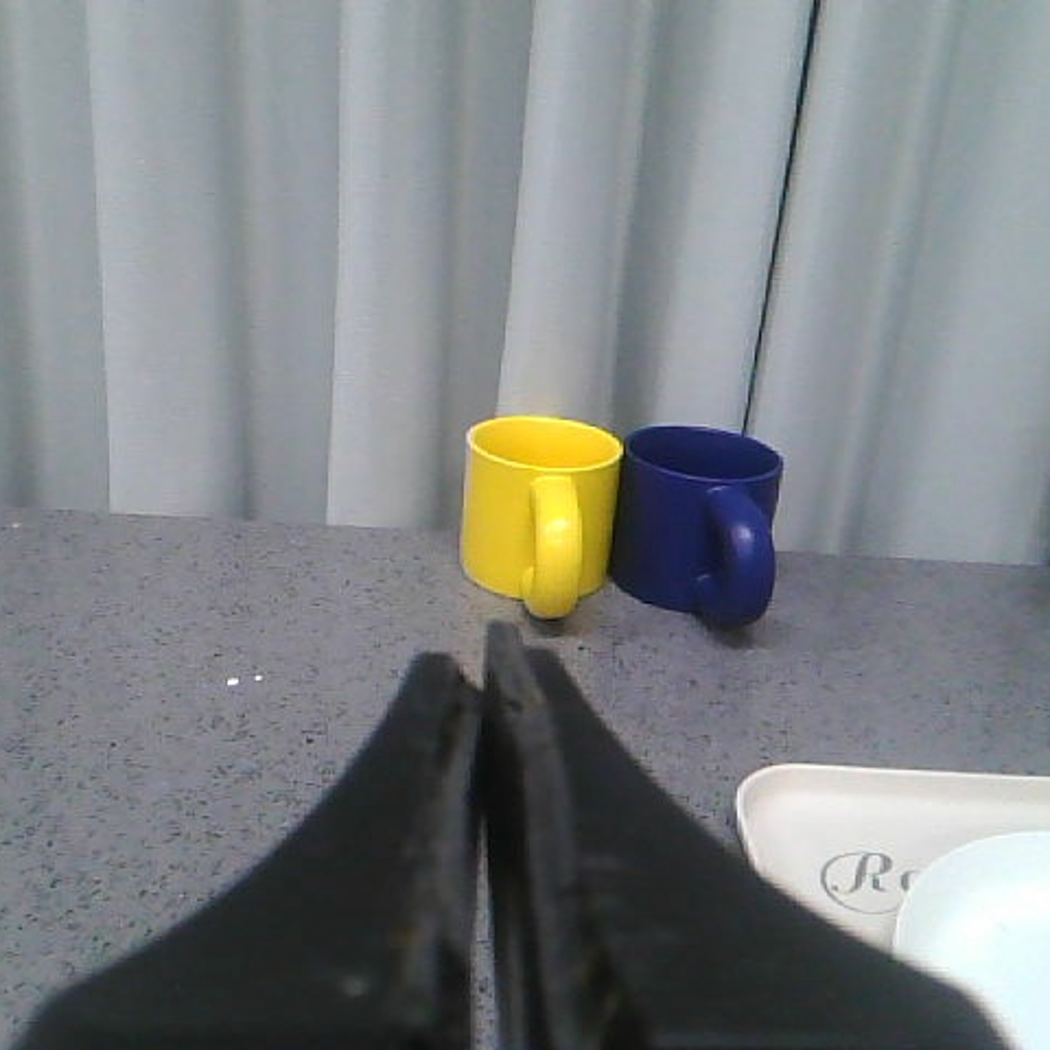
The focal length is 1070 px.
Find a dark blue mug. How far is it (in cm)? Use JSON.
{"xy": [698, 486], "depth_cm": 57.0}
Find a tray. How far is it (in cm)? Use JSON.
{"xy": [838, 836], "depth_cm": 42.8}
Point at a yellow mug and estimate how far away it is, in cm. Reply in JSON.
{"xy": [543, 471], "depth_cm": 57.2}
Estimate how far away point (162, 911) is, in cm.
37.4
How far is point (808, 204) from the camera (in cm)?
59.8
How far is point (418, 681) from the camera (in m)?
0.111
